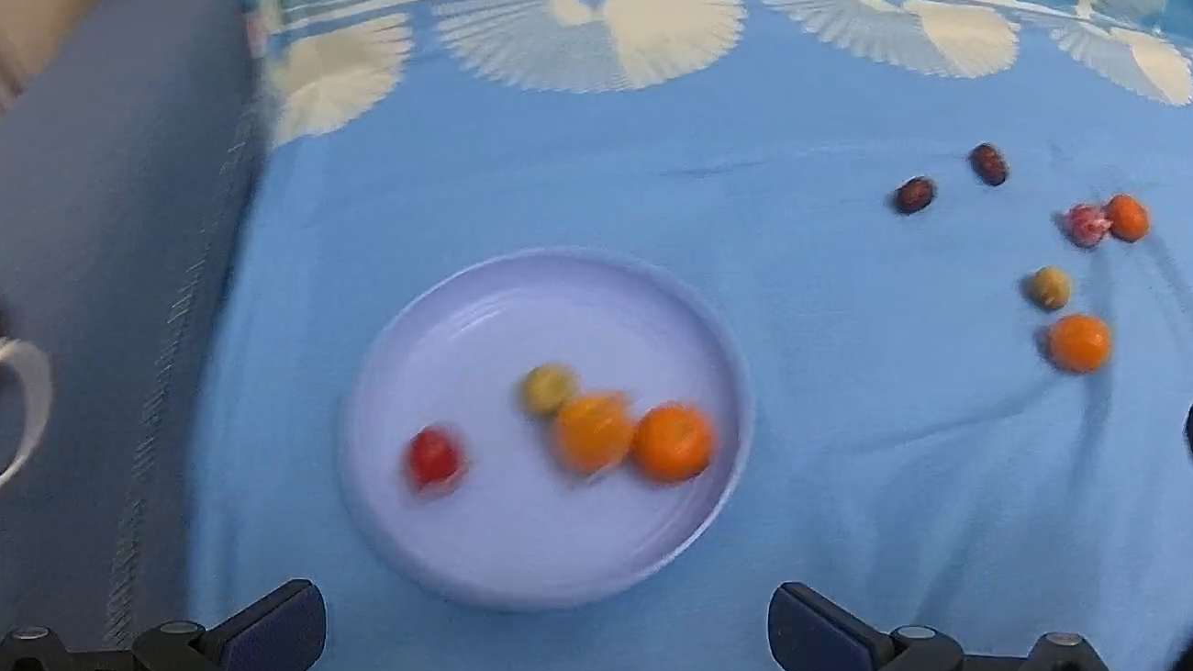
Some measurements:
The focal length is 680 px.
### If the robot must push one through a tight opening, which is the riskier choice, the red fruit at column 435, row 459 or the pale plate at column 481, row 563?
The pale plate

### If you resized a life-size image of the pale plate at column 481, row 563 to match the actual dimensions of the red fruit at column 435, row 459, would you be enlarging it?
No

